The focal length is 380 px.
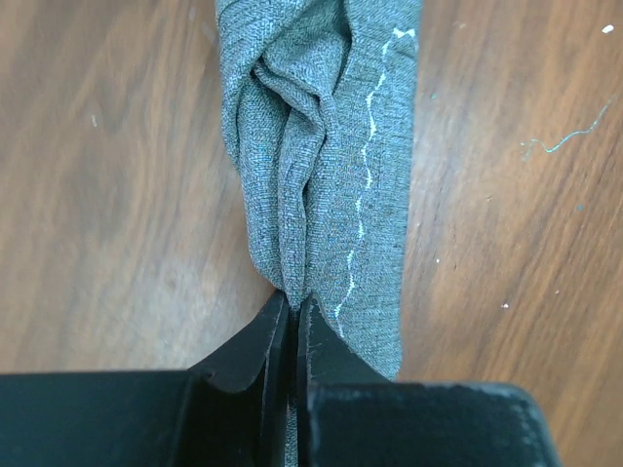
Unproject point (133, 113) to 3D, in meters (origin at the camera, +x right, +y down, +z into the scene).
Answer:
(-0.082, -0.055, 0.176)

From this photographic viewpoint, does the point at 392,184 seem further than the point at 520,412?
Yes

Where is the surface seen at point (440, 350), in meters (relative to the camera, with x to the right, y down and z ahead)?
(0.069, 0.063, 0.202)

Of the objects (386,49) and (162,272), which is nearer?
(386,49)

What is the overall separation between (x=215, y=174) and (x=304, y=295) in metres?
0.082

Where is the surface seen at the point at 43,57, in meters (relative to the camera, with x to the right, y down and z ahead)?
(-0.120, -0.079, 0.171)

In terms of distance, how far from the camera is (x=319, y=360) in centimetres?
8.1

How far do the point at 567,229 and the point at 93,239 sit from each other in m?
0.243

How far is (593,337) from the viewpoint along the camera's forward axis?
209 millimetres

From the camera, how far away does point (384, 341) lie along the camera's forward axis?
0.169 meters

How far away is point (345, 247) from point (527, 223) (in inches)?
4.47

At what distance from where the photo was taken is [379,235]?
159mm

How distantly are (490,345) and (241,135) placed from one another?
0.170 meters

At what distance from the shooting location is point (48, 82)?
172 mm

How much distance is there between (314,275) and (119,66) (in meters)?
0.131

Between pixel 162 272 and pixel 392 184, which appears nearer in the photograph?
pixel 392 184

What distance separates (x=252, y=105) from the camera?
144 mm

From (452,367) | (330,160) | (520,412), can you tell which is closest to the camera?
(520,412)

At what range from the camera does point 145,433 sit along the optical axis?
0.098 ft

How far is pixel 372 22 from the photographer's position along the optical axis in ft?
0.501

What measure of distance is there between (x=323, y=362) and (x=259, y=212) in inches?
2.71

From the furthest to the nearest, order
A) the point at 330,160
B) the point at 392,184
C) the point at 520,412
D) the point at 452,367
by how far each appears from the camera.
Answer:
the point at 452,367, the point at 392,184, the point at 330,160, the point at 520,412

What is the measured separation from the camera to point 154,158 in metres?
0.179
